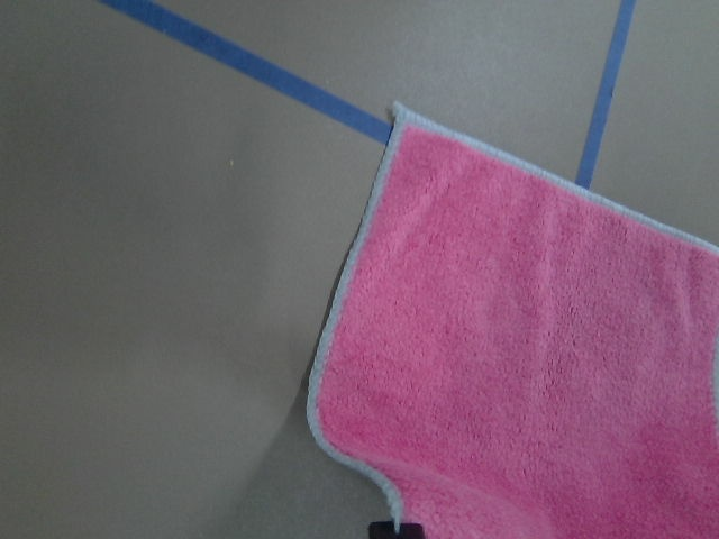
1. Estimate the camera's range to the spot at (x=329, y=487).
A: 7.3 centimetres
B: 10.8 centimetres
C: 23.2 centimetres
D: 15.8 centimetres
C
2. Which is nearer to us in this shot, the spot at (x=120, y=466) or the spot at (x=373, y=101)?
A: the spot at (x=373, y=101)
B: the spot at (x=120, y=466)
B
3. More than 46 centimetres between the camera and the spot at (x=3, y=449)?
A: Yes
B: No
B
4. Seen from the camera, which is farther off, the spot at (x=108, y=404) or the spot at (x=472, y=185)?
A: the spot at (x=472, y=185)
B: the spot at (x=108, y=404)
A
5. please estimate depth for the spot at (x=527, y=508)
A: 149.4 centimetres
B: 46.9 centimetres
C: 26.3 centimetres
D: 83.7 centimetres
C
